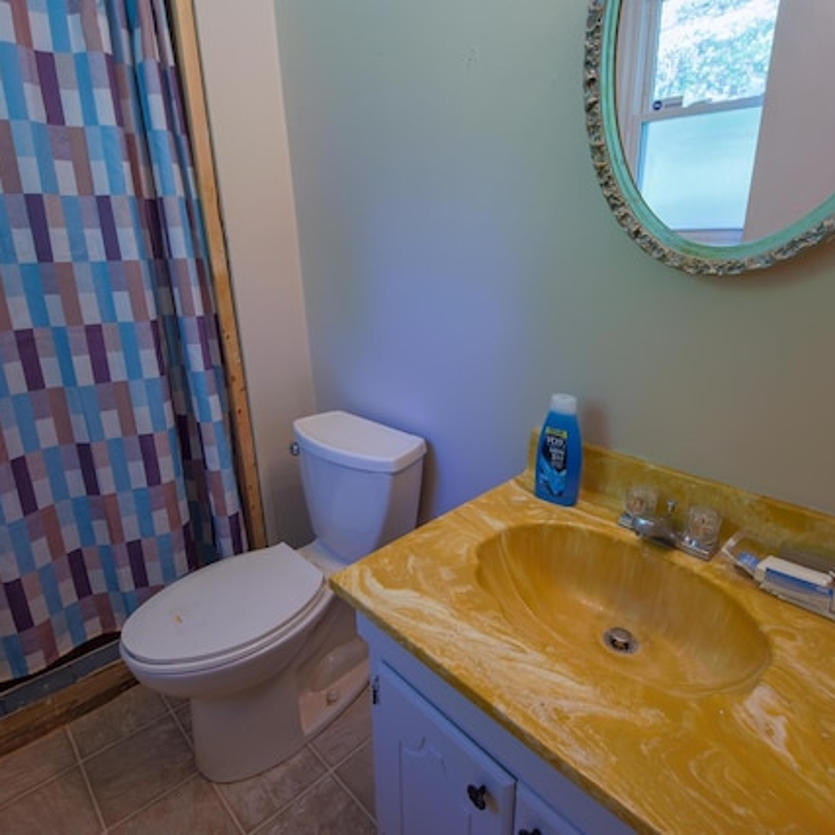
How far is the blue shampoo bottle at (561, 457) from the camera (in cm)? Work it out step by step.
Opposite edges: (563, 393), (556, 504)
Real size ~ 21.3 cm
Size in the image = sqrt((563 - 556)**2 + (504 - 393)**2) = 111 px
Focal length ~ 530 px
Depth = focal length * real size / size in the image = 530 * 21.3 / 111 = 101.7 cm
